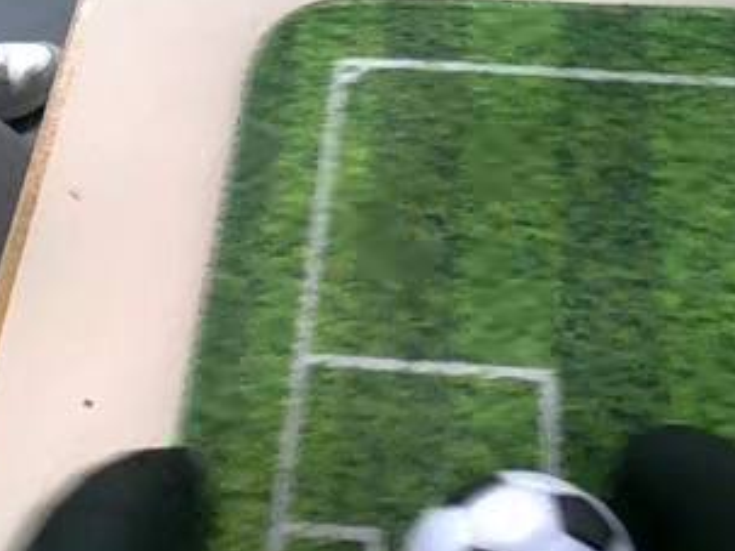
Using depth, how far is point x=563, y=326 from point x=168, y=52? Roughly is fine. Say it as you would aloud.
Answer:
Seven centimetres.
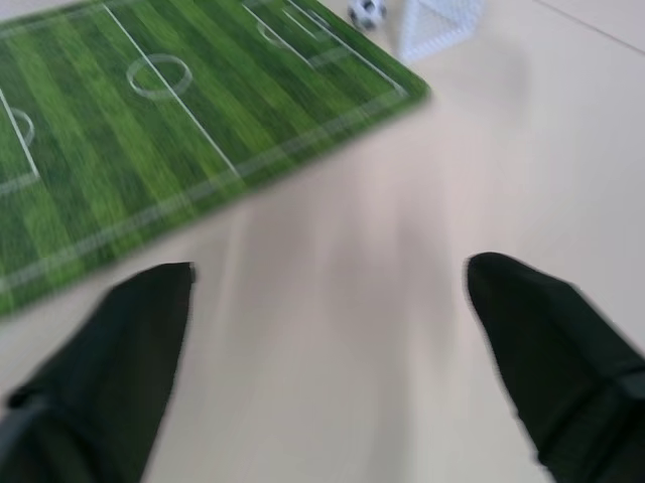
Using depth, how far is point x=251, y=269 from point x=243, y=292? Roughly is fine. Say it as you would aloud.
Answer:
One centimetre.
